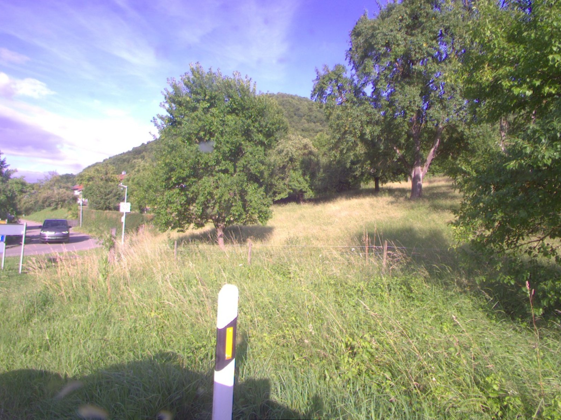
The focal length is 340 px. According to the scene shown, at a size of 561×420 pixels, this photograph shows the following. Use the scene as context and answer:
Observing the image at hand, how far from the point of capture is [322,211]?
28.6 m

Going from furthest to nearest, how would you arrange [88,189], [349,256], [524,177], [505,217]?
[88,189] → [349,256] → [524,177] → [505,217]

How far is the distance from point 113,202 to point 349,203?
112 feet

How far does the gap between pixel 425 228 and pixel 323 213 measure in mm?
13119

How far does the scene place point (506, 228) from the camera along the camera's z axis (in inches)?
197

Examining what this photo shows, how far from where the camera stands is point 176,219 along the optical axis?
51.0 ft

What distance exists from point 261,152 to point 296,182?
2119 centimetres

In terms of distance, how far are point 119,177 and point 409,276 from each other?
6975 cm

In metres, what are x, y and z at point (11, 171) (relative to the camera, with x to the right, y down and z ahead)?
(-19.37, -2.68, 25.41)

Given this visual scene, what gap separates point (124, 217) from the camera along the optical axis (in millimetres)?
32682

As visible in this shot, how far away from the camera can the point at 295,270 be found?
7.18 metres

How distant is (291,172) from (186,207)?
69.6 ft

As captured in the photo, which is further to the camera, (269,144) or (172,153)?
(269,144)

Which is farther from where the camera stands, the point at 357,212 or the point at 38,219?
the point at 38,219

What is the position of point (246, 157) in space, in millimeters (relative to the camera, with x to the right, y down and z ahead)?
(-1371, -2030, 13961)

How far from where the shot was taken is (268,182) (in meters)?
16.3

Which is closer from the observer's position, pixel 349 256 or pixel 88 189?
pixel 349 256

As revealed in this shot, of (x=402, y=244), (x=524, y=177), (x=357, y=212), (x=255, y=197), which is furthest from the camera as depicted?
(x=357, y=212)

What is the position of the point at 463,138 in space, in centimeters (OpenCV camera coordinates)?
(1509, -566, 2811)

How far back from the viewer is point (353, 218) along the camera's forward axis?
800 inches

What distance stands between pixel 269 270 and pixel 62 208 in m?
66.4

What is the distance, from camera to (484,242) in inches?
188

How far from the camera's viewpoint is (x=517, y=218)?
465 centimetres
